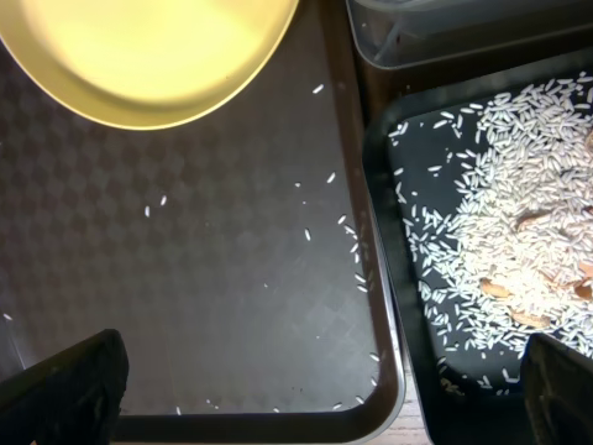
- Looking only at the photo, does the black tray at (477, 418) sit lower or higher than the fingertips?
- lower
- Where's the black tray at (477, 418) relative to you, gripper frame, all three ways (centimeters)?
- 9.1 centimeters to the right, 12.8 centimeters down and 9.0 centimeters forward
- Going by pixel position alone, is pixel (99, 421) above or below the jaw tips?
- below
